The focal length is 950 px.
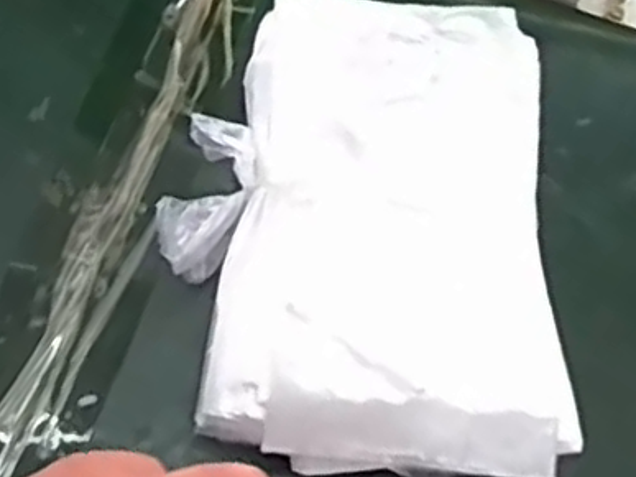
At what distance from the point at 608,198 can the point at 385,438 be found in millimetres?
207

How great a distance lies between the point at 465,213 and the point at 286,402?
135mm

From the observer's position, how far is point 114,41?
0.562 m

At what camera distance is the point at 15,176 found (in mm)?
523

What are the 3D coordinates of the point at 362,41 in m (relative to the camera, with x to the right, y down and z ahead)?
(0.024, -0.104, 0.503)

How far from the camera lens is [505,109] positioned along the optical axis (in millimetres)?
513

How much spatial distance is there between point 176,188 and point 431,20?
0.165m

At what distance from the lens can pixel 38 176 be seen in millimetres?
525

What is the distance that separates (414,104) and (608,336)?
159 mm

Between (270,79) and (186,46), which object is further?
(186,46)

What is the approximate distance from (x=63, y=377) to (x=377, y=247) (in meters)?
0.171

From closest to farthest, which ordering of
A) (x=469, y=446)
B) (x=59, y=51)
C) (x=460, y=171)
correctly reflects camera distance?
(x=469, y=446), (x=460, y=171), (x=59, y=51)

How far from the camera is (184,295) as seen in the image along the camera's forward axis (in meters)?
0.498

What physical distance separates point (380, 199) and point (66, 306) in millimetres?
172

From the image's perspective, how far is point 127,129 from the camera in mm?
543

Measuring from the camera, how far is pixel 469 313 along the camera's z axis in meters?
0.477

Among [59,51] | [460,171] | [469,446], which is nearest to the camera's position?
[469,446]

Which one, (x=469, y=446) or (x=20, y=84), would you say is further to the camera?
(x=20, y=84)

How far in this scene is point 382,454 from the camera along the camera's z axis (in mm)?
451

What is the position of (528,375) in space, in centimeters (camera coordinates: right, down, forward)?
(9.8, 6.3, 46.8)

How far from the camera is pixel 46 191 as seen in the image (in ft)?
1.715

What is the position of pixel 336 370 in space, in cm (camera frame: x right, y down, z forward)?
(0.8, 6.1, 45.5)
